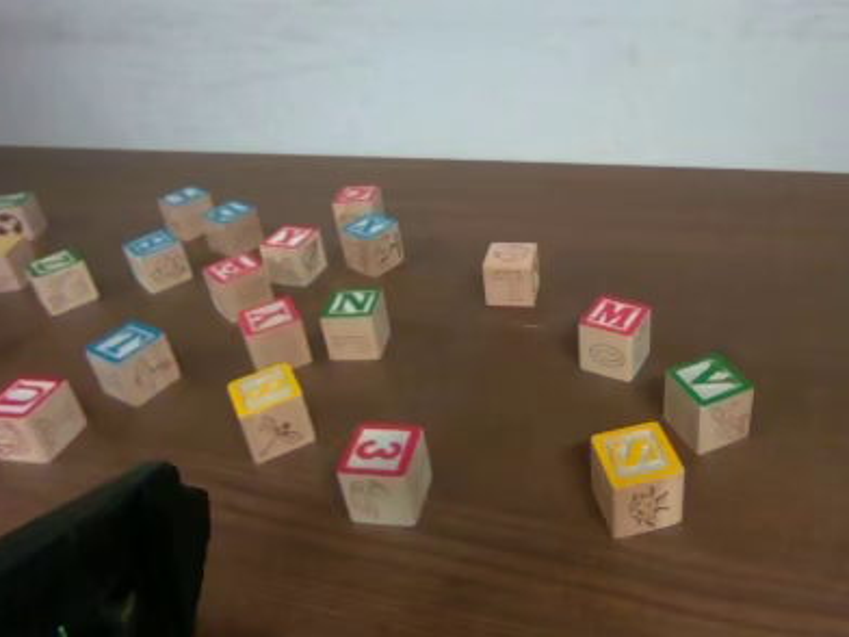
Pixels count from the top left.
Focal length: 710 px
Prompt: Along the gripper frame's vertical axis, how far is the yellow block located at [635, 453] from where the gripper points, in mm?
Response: down: 126 millimeters

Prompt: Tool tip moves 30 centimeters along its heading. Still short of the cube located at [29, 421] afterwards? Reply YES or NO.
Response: NO

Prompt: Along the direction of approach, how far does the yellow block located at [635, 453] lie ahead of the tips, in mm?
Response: about 156 millimeters

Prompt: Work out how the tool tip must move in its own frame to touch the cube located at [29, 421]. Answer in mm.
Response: left: 244 millimeters / down: 145 millimeters / forward: 197 millimeters

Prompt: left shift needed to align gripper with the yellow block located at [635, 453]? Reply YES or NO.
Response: NO

